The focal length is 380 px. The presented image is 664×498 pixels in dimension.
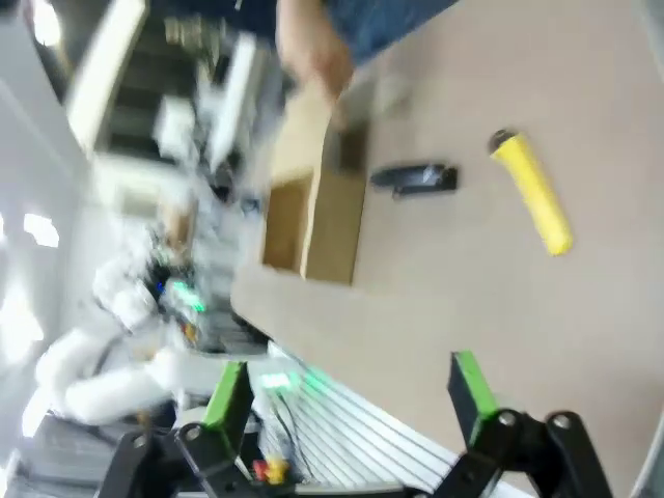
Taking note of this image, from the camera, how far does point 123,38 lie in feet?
14.438

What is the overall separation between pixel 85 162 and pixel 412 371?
6.161 metres

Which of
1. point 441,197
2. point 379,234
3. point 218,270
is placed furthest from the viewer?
point 218,270

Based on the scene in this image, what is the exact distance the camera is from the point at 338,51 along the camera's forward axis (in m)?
0.476

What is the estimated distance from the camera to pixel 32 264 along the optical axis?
10.766 ft

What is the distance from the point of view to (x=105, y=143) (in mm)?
4954

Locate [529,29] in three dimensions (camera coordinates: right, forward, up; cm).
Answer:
(22.8, 33.5, 26.2)

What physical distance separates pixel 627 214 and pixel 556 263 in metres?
0.082

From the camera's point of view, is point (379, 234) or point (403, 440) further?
point (403, 440)

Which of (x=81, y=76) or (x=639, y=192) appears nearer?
(x=639, y=192)

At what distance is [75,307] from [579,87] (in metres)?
6.366

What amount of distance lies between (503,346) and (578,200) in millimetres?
158

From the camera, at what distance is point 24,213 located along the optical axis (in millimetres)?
2840

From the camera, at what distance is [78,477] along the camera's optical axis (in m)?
2.888

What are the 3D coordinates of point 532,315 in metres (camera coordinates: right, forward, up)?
(0.190, 0.317, -0.056)

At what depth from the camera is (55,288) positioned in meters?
4.374

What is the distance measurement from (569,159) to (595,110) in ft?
0.183

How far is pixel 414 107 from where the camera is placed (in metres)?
0.516

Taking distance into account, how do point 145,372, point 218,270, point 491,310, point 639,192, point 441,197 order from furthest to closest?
point 218,270
point 145,372
point 441,197
point 491,310
point 639,192

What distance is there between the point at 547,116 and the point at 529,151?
42 mm

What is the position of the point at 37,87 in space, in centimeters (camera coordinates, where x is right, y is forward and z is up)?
(-265.3, 239.3, 152.5)

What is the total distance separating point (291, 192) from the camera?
79.6cm
